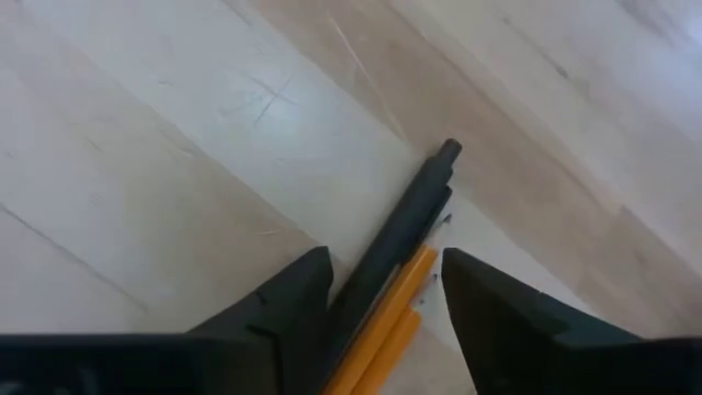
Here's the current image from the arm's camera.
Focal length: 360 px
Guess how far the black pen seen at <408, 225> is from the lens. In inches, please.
4.4 inches
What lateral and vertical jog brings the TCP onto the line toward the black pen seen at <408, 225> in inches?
right by 0.3 inches, up by 0.3 inches
